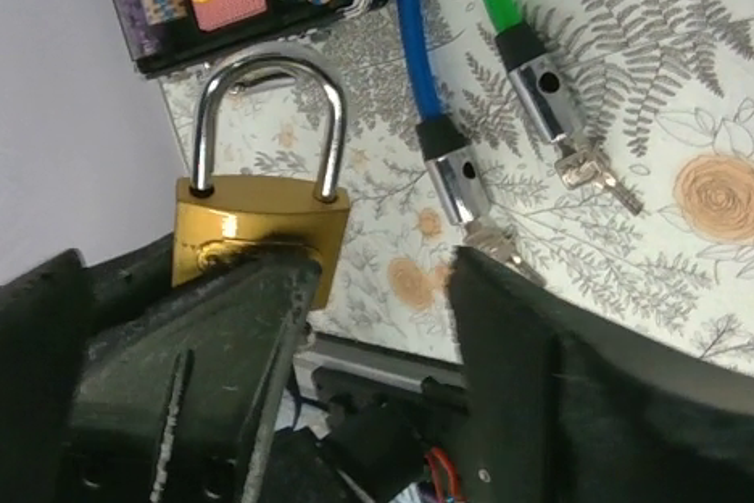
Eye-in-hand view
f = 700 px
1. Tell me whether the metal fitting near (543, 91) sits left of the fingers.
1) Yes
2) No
2
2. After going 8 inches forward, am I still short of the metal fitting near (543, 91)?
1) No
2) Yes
1
